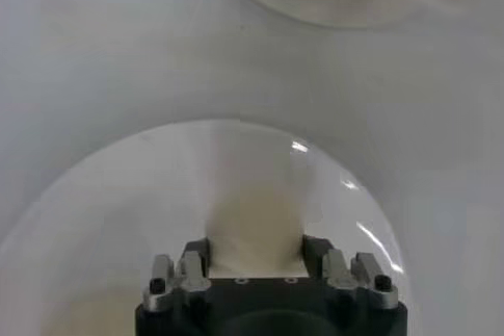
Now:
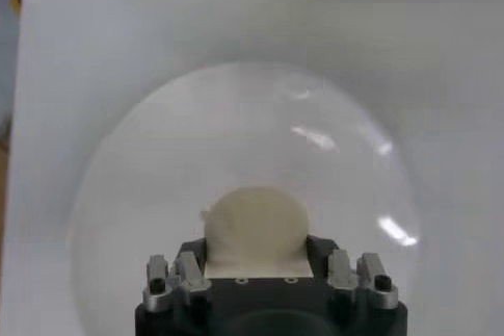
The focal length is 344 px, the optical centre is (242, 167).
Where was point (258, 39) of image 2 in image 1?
[216, 82]
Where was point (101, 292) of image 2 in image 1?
out of view
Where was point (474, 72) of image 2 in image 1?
[477, 112]
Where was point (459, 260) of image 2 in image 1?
[464, 335]
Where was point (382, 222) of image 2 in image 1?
hidden
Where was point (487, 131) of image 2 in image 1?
[494, 181]
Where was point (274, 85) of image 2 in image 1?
[236, 143]
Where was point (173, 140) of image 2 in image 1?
[108, 216]
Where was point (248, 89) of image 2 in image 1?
[203, 149]
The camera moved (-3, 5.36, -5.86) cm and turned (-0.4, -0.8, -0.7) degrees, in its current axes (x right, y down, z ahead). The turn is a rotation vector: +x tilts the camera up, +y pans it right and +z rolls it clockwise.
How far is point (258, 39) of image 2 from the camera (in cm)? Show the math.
Match in image 1: (216, 82)
Lens distortion: small
Without the rotation = (216, 82) rotated by (0.4, 0.8, 0.7) degrees = (222, 79)
Parallax in y = 79 − 39 = 40 px
Pixels from centre = 79 − 167 = -88 px
Depth = (focal length × move down − pixels from centre × move ahead) / parallax = (344 × 5.36 − (-88) × (-5.86)) / 40 = (1843.84 − 515.68) / 40 = 1328.16 / 40 = 33.2 cm
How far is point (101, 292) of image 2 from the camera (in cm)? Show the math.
Match in image 1: out of view, so can't triangulate
Estimated depth ≈ 28.4 cm
